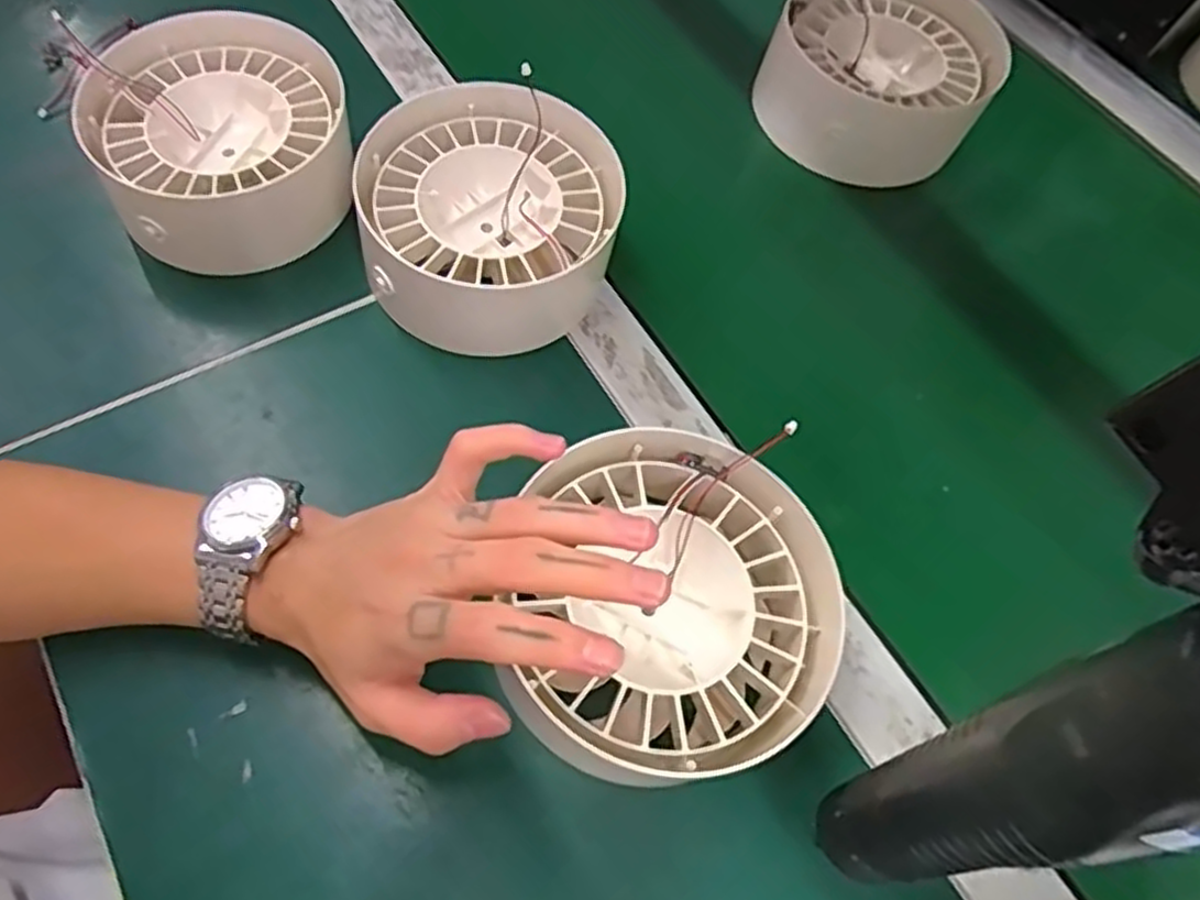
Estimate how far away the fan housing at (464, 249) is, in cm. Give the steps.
Endpoints: (489, 81), (489, 356)
Actual size ~ 15.3 cm
Apparent size = 356 - 81 = 275 px
Focal length ~ 800 px
Distance = focal length * actual size / apparent size = 800 * 15.3 / 275 = 44.5 cm
